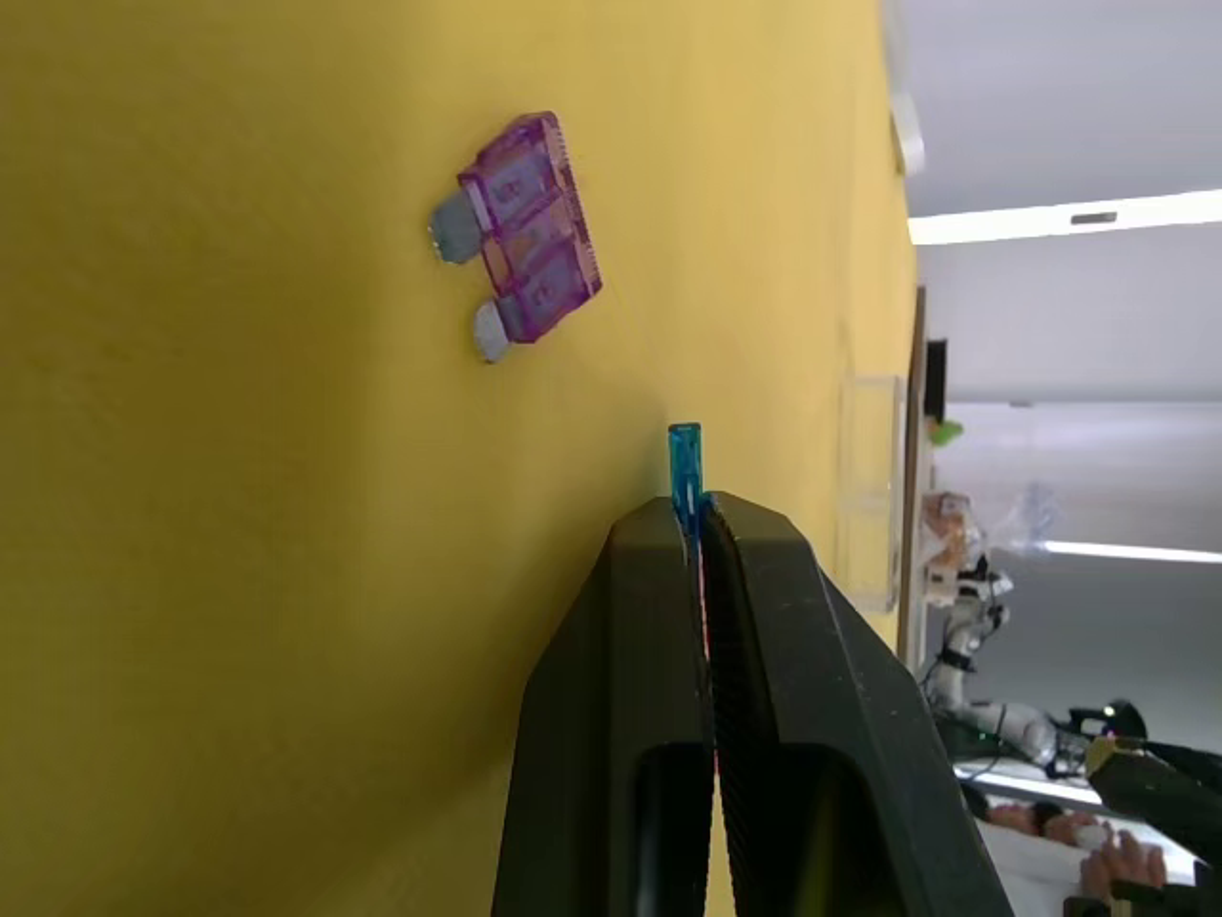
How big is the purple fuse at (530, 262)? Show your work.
Physical span: about 1.9 cm
Opposite edges: (481, 149), (557, 324)
Apparent span = sqrt((557 - 481)^2 + (324 - 149)^2) = 191 px
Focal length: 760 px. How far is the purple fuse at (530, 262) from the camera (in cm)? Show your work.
Distance = focal length * physical span / apparent span = 760 * 1.9 / 191 = 7.6 cm
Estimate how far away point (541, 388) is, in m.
0.09
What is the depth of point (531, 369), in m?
0.09
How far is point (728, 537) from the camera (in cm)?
8.4
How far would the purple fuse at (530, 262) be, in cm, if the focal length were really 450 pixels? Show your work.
Distance = focal length * physical span / apparent span = 450 * 1.9 / 191 = 4.5 cm
